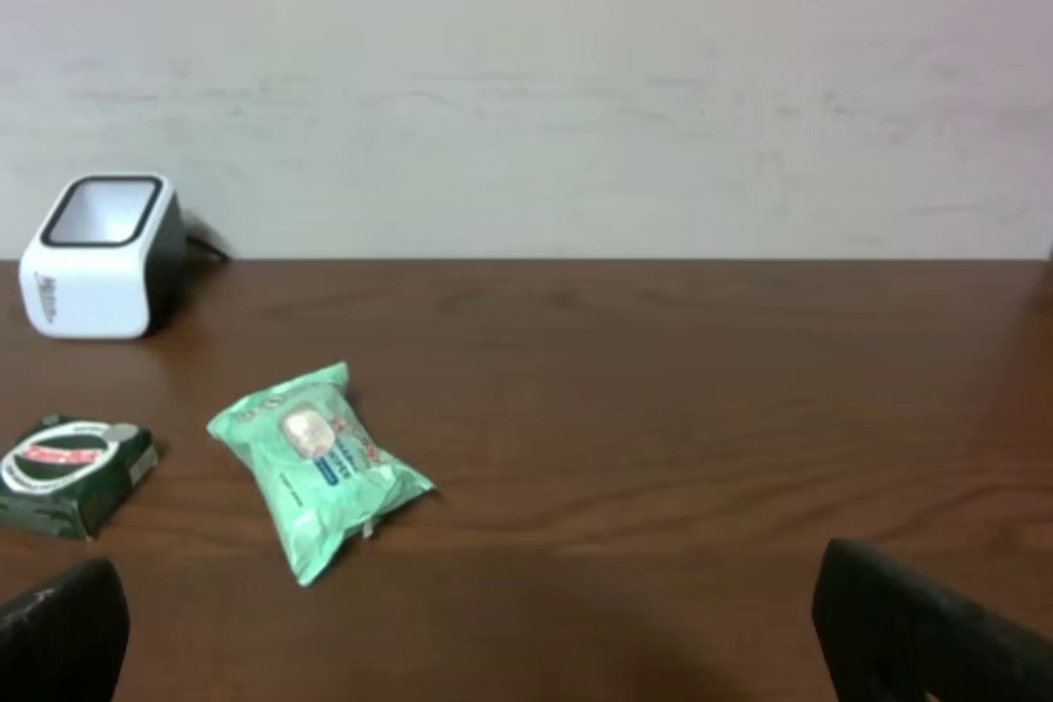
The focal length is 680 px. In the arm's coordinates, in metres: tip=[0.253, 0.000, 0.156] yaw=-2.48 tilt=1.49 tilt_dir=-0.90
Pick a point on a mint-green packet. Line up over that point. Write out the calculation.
Mint-green packet: at (337, 482)
Spot straight below the gripper: below the image
Gap right in the image ≈ -0.057 m
Gap up in the image ≈ 0.181 m
Image right, in the arm's axes = (cos(yaw), sin(yaw)) = (cos(-2.48), sin(-2.48)) = (-0.789, -0.614)
Image up, in the arm's axes = (-sin(yaw), cos(yaw)) = (0.614, -0.789)
Move = gap right × image right + gap up × image up = -0.057 × (-0.789, -0.614) + 0.181 × (0.614, -0.789) = (0.156, -0.108) m
Target = tip + move = (0.253, 0.000) + (0.156, -0.108) = (0.409, -0.108) m
Distance to move = √(0.156² + (-0.108)²) = 0.190 m
Lined up before the move (within 0.02 m)? 0.190 ≥ 0.02, so no
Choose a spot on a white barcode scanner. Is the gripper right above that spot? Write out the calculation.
White barcode scanner: at (104, 261)
Spot straight below the gripper: below the image
Gap right in the image ≈ -0.242 m
Gap up in the image ≈ 0.366 m
Image right, in the arm's axes = (cos(yaw), sin(yaw)) = (cos(-2.48), sin(-2.48)) = (-0.789, -0.614)
Image up, in the arm's axes = (-sin(yaw), cos(yaw)) = (0.614, -0.789)
Move = gap right × image right + gap up × image up = -0.242 × (-0.789, -0.614) + 0.366 × (0.614, -0.789) = (0.416, -0.140) m
Target = tip + move = (0.253, 0.000) + (0.416, -0.140) = (0.669, -0.140) m
Distance to move = √(0.416² + (-0.140)²) = 0.439 m
Lined up (within 0.02 m)? 0.439 ≥ 0.02, so no
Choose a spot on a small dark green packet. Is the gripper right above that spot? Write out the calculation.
Small dark green packet: at (62, 480)
Spot straight below the gripper: below the image
Gap right in the image ≈ -0.189 m
Gap up in the image ≈ 0.185 m
Image right, in the arm's axes = (cos(yaw), sin(yaw)) = (cos(-2.48), sin(-2.48)) = (-0.789, -0.614)
Image up, in the arm's axes = (-sin(yaw), cos(yaw)) = (0.614, -0.789)
Move = gap right × image right + gap up × image up = -0.189 × (-0.789, -0.614) + 0.185 × (0.614, -0.789) = (0.263, -0.030) m
Target = tip + move = (0.253, 0.000) + (0.263, -0.030) = (0.516, -0.030) m
Distance to move = √(0.263² + (-0.030)²) = 0.265 m
Lined up (within 0.02 m)? 0.265 ≥ 0.02, so no
